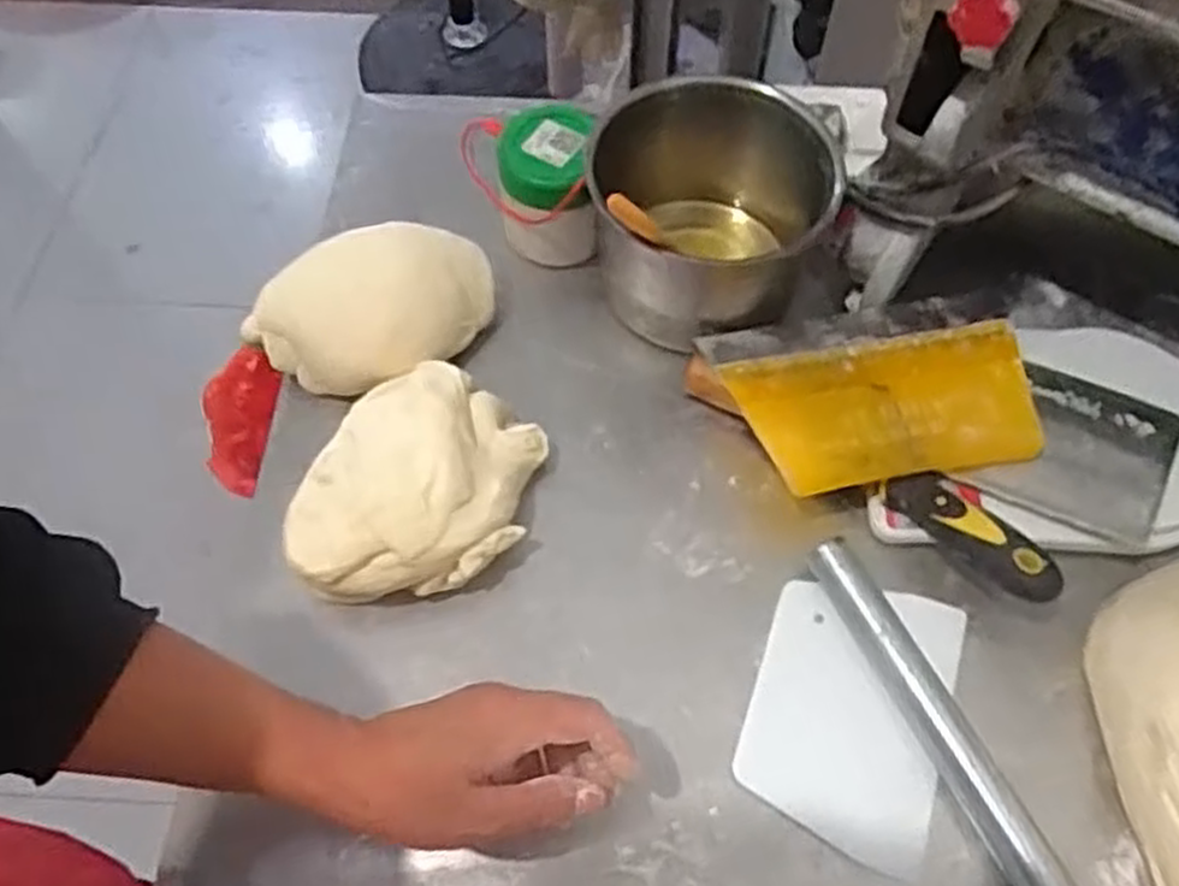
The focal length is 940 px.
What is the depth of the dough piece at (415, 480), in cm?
54.7
